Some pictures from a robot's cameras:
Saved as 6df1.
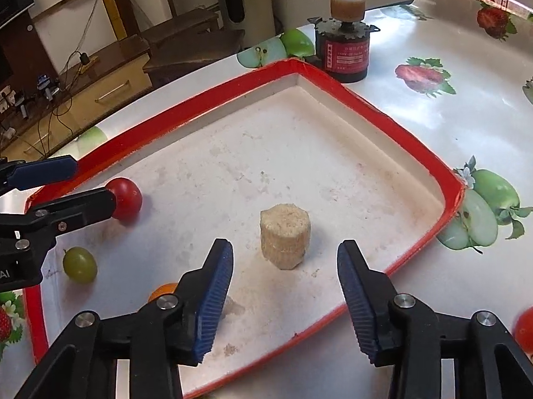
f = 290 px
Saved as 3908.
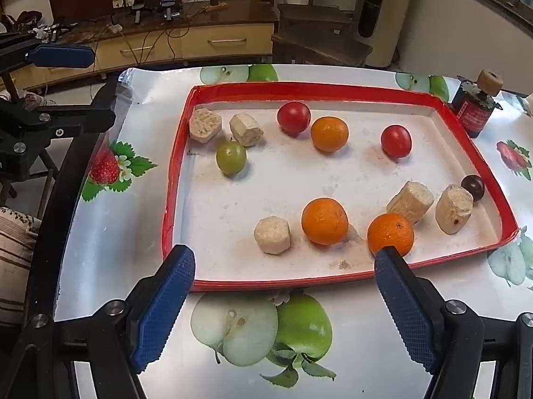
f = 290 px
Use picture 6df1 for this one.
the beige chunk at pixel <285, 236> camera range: 146 millimeters
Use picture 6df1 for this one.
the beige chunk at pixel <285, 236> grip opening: 27 millimeters
